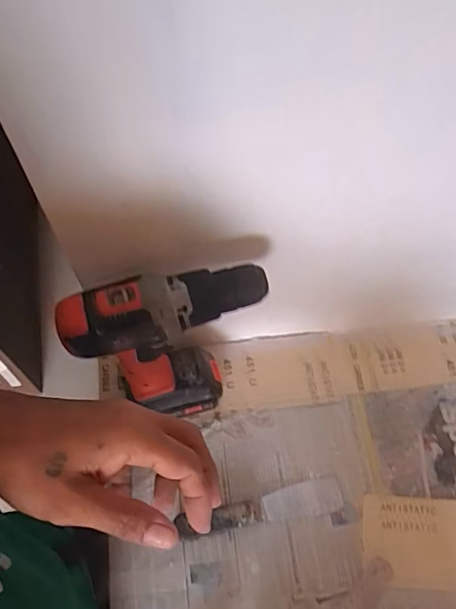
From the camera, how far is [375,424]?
61.1 centimetres

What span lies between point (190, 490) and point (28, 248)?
132.0cm

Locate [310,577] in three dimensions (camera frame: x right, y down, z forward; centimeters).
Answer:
(9.2, 30.7, 51.5)

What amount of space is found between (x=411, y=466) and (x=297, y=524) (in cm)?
16.0

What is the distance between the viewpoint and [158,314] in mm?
448

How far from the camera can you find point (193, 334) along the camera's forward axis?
662 mm

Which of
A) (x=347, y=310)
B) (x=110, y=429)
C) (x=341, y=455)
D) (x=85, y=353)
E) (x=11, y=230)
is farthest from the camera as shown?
(x=11, y=230)

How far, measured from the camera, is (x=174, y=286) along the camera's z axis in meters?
0.46

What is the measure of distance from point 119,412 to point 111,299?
6.30 inches

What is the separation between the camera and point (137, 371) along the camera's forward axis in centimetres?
53.0

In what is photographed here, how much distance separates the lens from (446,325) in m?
0.68

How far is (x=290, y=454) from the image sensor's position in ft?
1.94

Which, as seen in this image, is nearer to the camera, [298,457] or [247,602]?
[247,602]

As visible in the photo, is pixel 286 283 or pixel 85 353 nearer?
pixel 85 353

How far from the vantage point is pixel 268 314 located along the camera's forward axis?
643mm

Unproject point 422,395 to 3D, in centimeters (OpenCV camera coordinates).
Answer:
(25.4, 12.0, 62.9)

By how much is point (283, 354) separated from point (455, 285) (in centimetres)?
22.6

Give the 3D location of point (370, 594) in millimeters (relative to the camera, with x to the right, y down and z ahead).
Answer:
(158, 322, 500)

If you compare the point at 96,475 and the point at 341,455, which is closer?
the point at 96,475

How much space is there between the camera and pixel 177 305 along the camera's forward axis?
0.45 metres

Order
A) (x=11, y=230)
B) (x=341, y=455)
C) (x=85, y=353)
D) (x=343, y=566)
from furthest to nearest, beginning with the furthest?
(x=11, y=230), (x=341, y=455), (x=343, y=566), (x=85, y=353)

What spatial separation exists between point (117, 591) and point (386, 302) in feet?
1.54

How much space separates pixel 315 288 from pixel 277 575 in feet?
1.11
